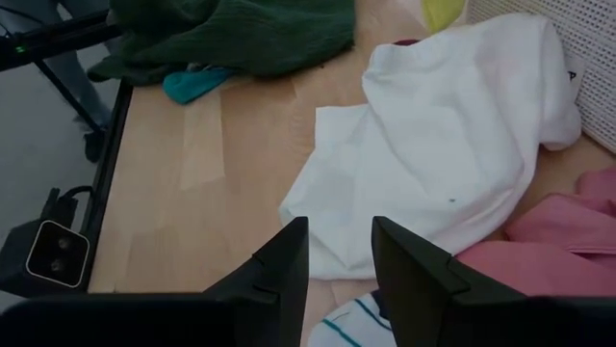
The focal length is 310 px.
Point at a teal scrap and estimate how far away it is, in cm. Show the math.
Pixel: (197, 81)
Opposite edges: (166, 94), (222, 66)
Span in pixels = sqrt((222 - 166)^2 + (94 - 66)^2) = 63 px
True span ≈ 7.5 cm
Distance = focal length * true span / span in pixels = 310 * 7.5 / 63 = 36.9 cm
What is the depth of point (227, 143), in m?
0.318
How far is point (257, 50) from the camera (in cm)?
35.5
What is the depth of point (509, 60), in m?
0.228
